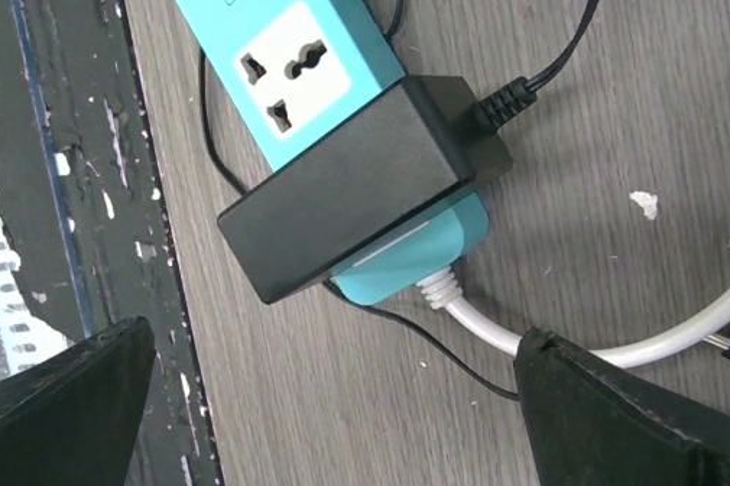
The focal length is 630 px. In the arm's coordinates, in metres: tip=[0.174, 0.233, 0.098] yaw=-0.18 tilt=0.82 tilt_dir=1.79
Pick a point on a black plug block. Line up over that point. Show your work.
Black plug block: at (404, 159)
Going straight down, the gripper lands at: (405, 295)
Error right in the picture ≈ 0.015 m
Error up in the picture ≈ 0.041 m
Picture right, in the arm's axes = (cos(yaw), sin(yaw)) = (cos(-0.18), sin(-0.18)) = (0.984, -0.179)
Picture up, in the arm's axes = (-sin(yaw), cos(yaw)) = (0.179, 0.984)
Move = error right × picture right + error up × picture up = 0.015 × (0.984, -0.179) + 0.041 × (0.179, 0.984) = (0.022, 0.038) m
Target = tip + move = (0.174, 0.233) + (0.022, 0.038) = (0.196, 0.271) m
Distance to move = √(0.022² + 0.038²) = 0.044 m
Already lined up (within 0.02 m)? 0.044 ≥ 0.02, so no
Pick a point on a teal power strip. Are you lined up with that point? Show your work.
Teal power strip: at (294, 44)
Going straight down, the gripper lands at: (405, 295)
Error right in the picture ≈ -0.036 m
Error up in the picture ≈ 0.081 m
Picture right, in the arm's axes = (cos(yaw), sin(yaw)) = (cos(-0.18), sin(-0.18)) = (0.984, -0.179)
Picture up, in the arm's axes = (-sin(yaw), cos(yaw)) = (0.179, 0.984)
Move = error right × picture right + error up × picture up = -0.036 × (0.984, -0.179) + 0.081 × (0.179, 0.984) = (-0.021, 0.086) m
Target = tip + move = (0.174, 0.233) + (-0.021, 0.086) = (0.153, 0.319) m
Distance to move = √((-0.021)² + 0.086²) = 0.089 m
Lined up (within 0.02 m)? 0.089 ≥ 0.02, so no
